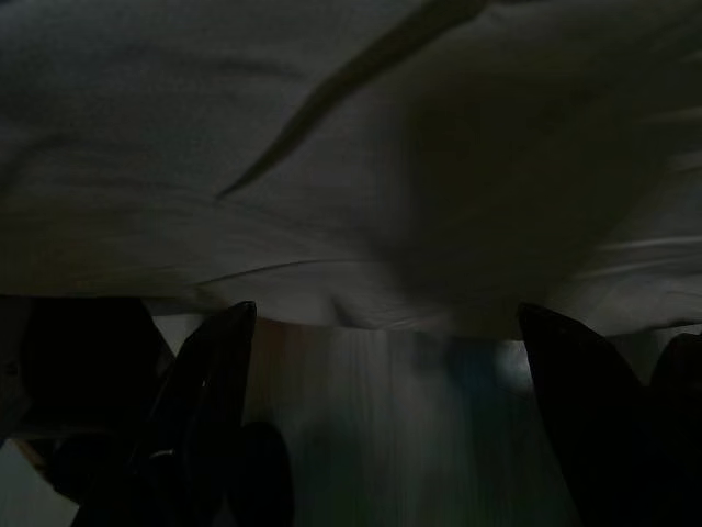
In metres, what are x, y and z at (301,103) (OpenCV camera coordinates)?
(-0.010, -0.031, 0.088)

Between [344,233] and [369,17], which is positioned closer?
[369,17]

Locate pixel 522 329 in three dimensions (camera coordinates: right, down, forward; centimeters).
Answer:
(2.9, 1.2, 7.4)

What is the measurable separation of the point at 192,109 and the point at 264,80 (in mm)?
19

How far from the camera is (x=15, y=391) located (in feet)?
0.792

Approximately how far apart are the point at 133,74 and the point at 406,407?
1.686 ft

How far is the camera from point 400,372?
509 millimetres

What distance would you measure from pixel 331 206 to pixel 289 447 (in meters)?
0.527

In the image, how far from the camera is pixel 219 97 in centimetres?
8.9

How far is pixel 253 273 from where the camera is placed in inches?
8.83

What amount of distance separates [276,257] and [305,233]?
0.036 meters

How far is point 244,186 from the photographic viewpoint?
129mm

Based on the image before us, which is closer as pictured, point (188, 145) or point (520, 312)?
point (520, 312)

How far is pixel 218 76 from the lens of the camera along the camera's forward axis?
3.16 inches

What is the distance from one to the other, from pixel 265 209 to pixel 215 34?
0.076m

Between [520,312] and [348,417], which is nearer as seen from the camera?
[520,312]

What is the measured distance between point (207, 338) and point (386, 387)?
48.9 centimetres

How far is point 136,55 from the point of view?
0.251ft

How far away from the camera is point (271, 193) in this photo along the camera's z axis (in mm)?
135

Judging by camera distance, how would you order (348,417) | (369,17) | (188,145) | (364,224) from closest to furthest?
(369,17), (188,145), (364,224), (348,417)

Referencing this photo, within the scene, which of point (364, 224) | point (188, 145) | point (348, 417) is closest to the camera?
point (188, 145)

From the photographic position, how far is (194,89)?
0.085 m

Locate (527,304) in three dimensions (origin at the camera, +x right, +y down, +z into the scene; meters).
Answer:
(0.030, 0.007, 0.074)
